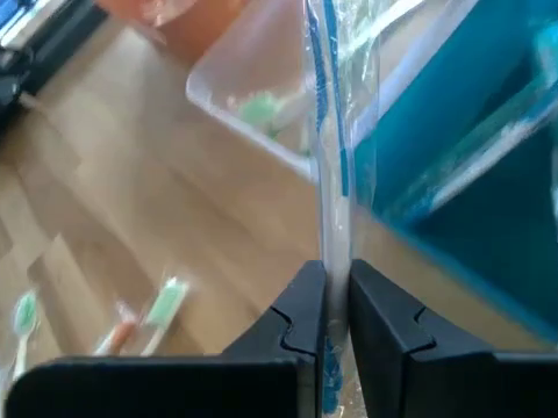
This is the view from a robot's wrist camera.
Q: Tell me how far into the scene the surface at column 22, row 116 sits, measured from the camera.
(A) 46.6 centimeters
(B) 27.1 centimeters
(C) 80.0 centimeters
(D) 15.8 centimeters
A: A
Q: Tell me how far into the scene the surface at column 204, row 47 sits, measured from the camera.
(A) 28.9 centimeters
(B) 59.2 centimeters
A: A
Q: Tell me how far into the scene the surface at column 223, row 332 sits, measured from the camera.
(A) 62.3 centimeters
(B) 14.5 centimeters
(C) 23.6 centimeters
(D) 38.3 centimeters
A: C
